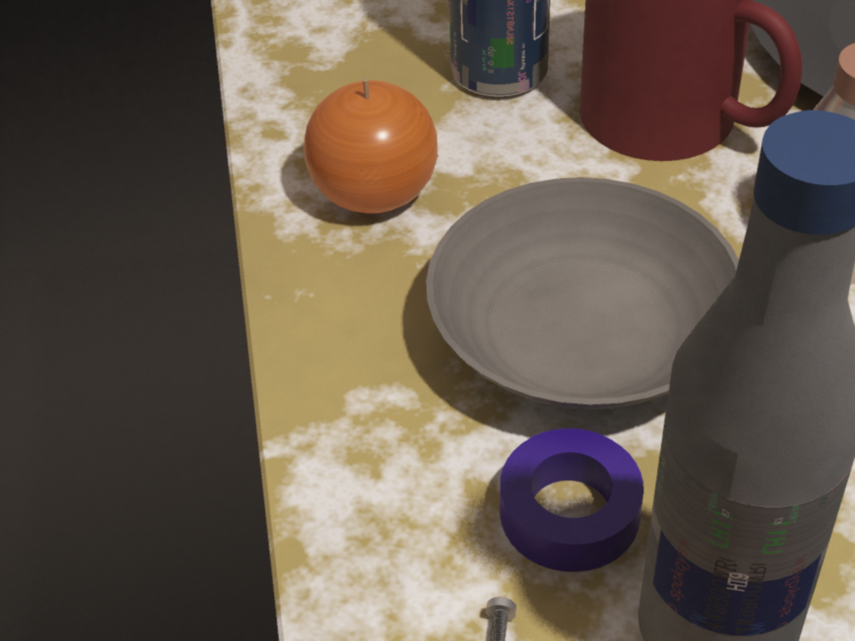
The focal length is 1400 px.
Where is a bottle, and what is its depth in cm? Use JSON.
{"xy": [762, 408], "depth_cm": 40.0}
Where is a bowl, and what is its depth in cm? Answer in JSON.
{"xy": [577, 288], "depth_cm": 64.5}
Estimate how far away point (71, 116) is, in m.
1.970
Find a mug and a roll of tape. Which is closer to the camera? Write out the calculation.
Mug: at (676, 74), depth ≈ 67.1 cm
Roll of tape: at (563, 533), depth ≈ 53.4 cm
Depths: 53.4 < 67.1
Closer to the camera: roll of tape
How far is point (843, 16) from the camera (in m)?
0.784
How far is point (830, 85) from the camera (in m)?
0.724
